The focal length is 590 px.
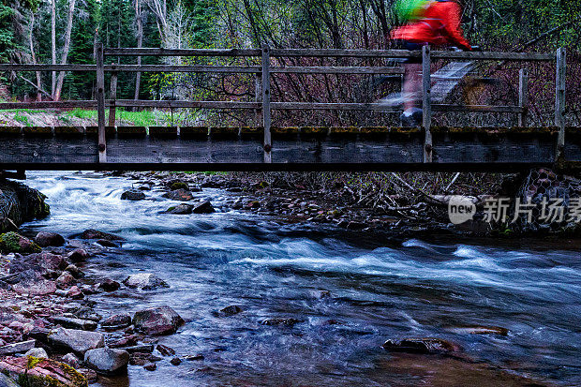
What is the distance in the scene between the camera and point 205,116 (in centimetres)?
1772

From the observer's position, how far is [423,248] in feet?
30.5

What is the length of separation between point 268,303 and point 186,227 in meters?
5.50

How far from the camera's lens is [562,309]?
604 centimetres

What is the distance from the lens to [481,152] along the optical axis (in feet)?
32.6

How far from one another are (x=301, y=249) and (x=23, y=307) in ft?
15.8

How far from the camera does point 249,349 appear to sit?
439 centimetres

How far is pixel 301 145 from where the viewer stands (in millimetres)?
9653

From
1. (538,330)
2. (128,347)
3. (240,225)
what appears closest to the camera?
(128,347)

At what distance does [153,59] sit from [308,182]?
38544 millimetres

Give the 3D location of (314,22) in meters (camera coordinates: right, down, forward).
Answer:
(0.55, -3.97, 13.87)

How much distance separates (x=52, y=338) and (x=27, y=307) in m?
1.12

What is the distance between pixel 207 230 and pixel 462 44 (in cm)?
545

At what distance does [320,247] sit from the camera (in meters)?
9.30

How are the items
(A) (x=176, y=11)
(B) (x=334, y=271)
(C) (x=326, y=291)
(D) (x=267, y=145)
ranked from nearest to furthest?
(C) (x=326, y=291), (B) (x=334, y=271), (D) (x=267, y=145), (A) (x=176, y=11)

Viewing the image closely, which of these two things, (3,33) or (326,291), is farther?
(3,33)

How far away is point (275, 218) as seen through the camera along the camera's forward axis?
40.2 feet

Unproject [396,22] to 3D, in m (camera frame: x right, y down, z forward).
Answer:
(2.23, -3.59, 12.56)

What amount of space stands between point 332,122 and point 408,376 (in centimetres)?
1042

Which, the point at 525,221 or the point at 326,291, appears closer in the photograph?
the point at 326,291

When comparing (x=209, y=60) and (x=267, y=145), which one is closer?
(x=267, y=145)

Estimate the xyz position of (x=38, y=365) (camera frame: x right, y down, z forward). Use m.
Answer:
(-1.44, 0.99, 3.34)

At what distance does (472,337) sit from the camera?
4830mm
